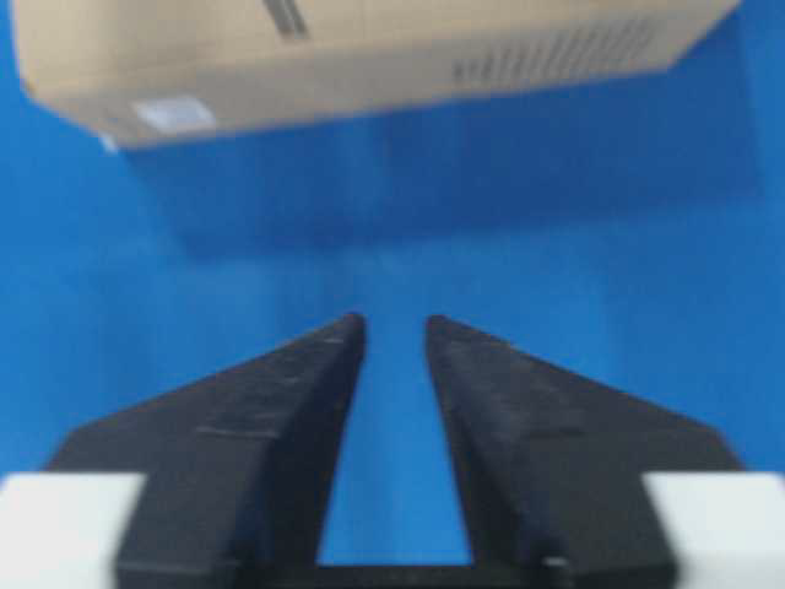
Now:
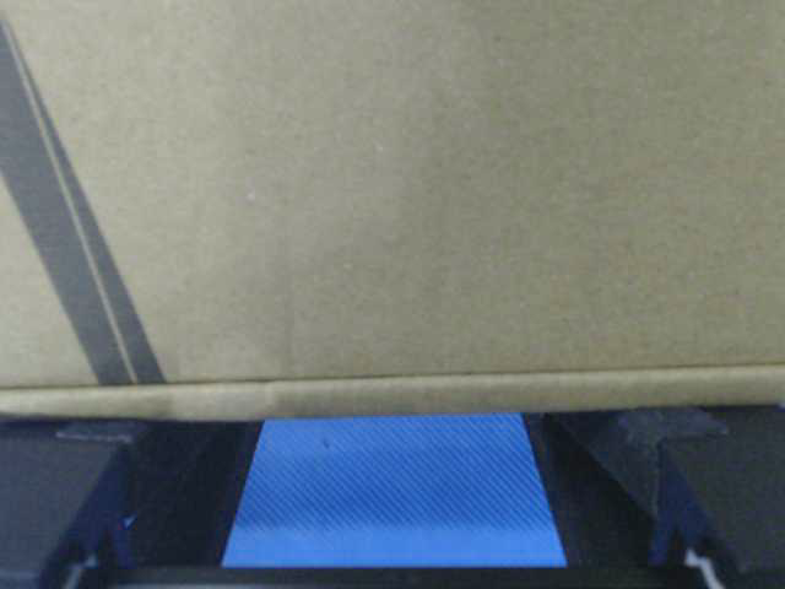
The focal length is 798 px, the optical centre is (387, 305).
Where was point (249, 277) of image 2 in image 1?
out of view
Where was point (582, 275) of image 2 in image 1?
out of view
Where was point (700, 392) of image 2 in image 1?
out of view
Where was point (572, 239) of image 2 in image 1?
out of view
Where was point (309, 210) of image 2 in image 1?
out of view
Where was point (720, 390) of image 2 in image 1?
out of view
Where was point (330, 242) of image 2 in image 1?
out of view
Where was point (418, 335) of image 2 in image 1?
out of view
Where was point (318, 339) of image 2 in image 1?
out of view
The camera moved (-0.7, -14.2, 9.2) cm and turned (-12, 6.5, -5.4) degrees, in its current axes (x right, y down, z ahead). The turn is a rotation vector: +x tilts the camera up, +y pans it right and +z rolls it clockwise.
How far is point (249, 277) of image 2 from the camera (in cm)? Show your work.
Match in image 1: out of view, so can't triangulate
Depth ≈ 8.8 cm
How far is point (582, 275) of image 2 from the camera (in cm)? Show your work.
Match in image 1: out of view, so can't triangulate
Depth ≈ 8.8 cm
